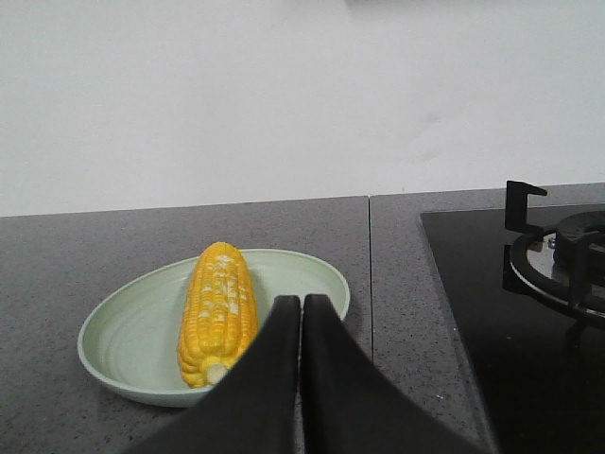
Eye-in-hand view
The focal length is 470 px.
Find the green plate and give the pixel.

x=124, y=341

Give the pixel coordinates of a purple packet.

not in view

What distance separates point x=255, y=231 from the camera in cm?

57.5 cm

